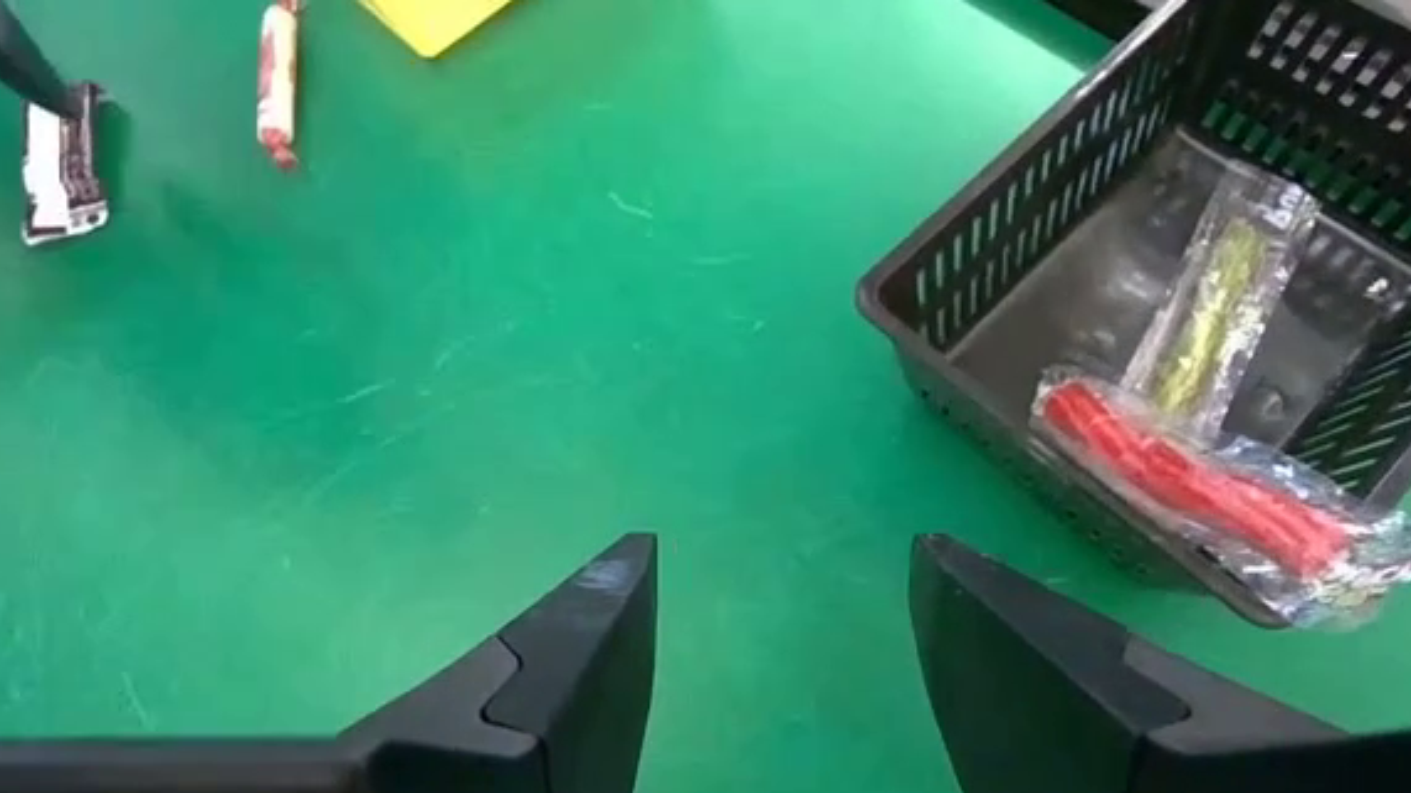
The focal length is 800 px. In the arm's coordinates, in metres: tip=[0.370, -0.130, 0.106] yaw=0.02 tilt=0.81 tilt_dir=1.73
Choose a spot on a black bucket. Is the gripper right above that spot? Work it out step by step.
Black bucket: pixel (1061, 270)
Going straight down, the gripper lands at: (833, 691)
Offset right in the image: about 0.074 m
Offset up in the image: about 0.119 m
Image right, in the arm's axes = (cos(yaw), sin(yaw)) = (cos(0.02), sin(0.02)) = (1.000, 0.020)
Image up, in the arm's axes = (-sin(yaw), cos(yaw)) = (-0.020, 1.000)
Move = offset right * image right + offset up * image up = 0.074 * (1.000, 0.020) + 0.119 * (-0.020, 1.000) = (0.072, 0.120) m
Goal = tip + move = (0.370, -0.130) + (0.072, 0.120) = (0.442, -0.010) m
Length of the move = sqrt(0.072^2 + 0.120^2) = 0.140 m
Lined up (within 0.02 m)? 0.140 >= 0.02, so no
